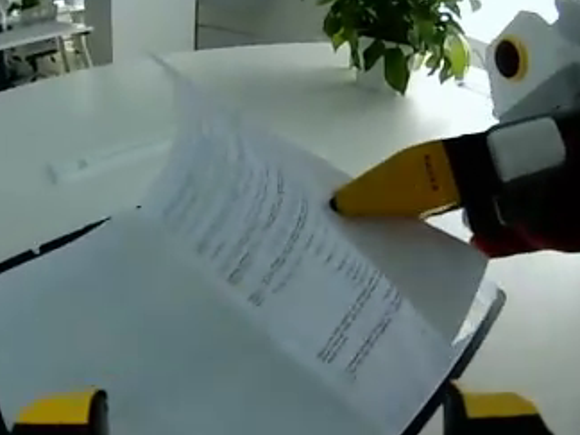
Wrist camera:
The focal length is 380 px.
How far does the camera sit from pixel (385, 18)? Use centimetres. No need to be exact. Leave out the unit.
71
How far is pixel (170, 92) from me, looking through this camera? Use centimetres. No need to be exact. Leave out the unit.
69
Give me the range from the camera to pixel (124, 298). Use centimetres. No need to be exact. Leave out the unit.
26
